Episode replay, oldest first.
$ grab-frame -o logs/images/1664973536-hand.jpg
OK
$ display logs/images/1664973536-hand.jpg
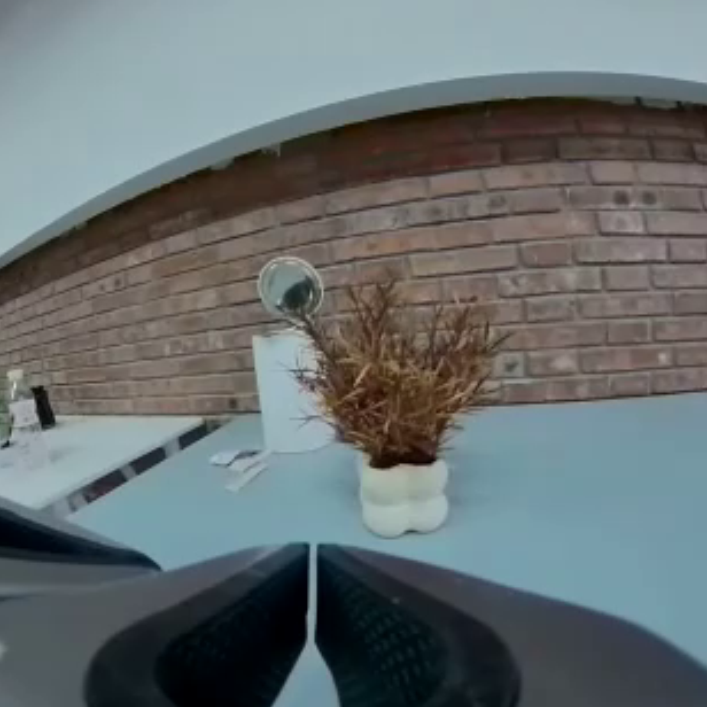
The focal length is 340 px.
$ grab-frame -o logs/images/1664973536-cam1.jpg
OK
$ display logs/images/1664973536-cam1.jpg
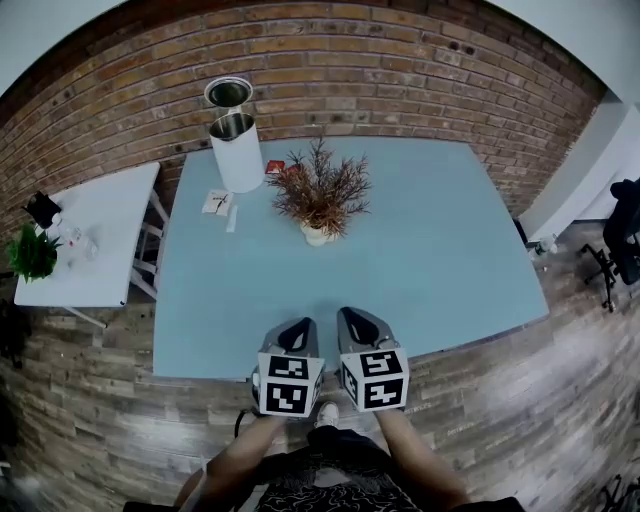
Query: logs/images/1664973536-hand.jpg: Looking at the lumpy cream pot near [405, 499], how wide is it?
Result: 8.9 cm
